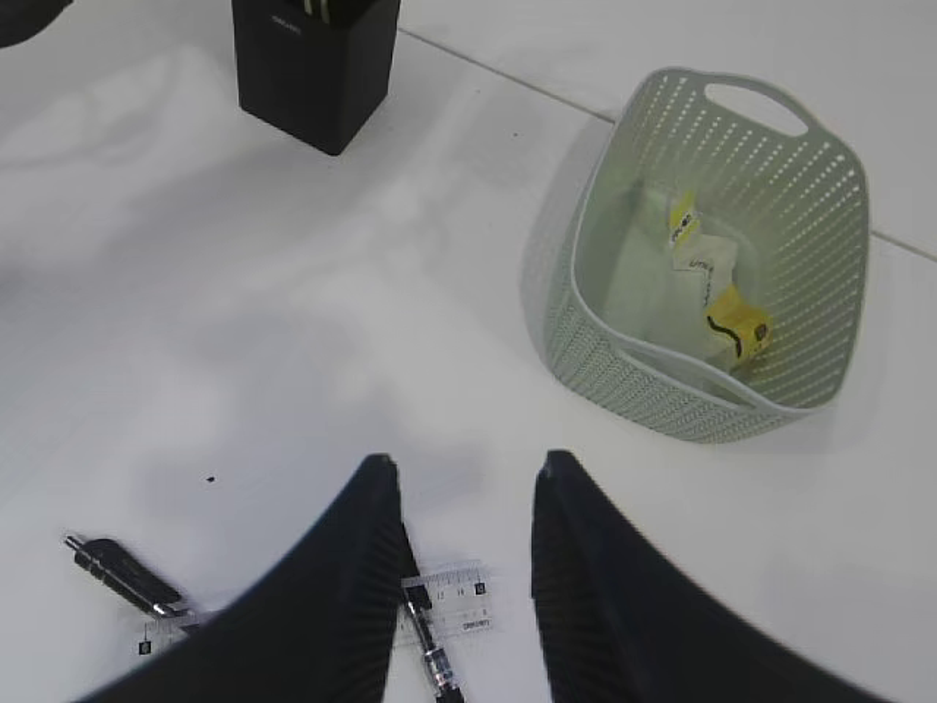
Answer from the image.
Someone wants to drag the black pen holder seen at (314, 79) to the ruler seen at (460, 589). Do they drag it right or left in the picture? right
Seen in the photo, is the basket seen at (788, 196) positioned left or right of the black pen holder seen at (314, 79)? right
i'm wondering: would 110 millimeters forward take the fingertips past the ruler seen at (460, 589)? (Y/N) N
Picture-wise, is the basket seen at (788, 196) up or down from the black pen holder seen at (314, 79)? down
